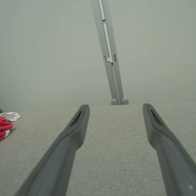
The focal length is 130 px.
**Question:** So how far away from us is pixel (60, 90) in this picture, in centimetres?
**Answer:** approximately 93.3 centimetres

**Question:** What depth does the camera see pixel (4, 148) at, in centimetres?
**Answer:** approximately 41.0 centimetres

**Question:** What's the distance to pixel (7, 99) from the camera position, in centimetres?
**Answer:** approximately 112.5 centimetres

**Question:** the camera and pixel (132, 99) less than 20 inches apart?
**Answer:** no

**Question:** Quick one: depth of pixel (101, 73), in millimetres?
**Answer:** approximately 790 millimetres

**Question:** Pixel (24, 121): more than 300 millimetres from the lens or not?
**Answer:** yes

